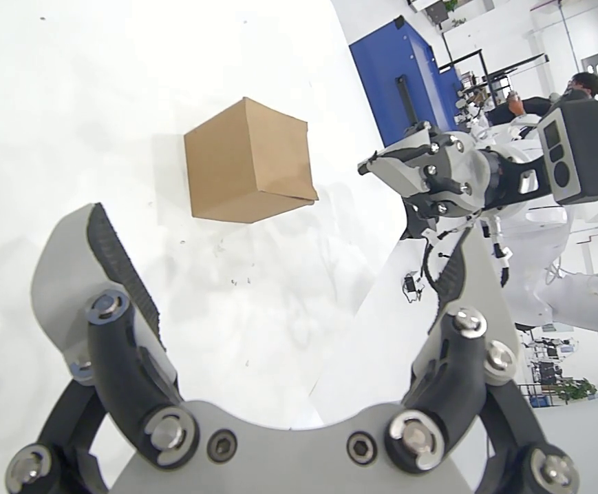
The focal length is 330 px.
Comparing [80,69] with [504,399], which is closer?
[504,399]

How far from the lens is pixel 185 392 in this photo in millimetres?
255

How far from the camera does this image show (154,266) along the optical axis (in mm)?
250

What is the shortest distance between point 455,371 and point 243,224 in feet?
0.944

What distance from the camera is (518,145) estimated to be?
0.338 meters

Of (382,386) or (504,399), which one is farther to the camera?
(382,386)

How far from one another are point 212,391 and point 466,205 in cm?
26.3

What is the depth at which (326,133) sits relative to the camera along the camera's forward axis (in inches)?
22.00

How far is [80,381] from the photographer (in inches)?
2.95

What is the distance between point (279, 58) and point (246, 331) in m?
0.398

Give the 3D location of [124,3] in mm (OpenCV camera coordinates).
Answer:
(-156, -217, 264)

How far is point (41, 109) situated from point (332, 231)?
1.249 ft

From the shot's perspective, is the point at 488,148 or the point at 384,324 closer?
the point at 488,148

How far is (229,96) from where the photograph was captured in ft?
1.182

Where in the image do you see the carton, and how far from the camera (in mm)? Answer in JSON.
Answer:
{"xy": [248, 162], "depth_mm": 249}

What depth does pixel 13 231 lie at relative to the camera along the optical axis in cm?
17.9

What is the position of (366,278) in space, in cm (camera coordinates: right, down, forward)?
(11.4, 5.3, 56.6)

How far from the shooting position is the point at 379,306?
2498 mm
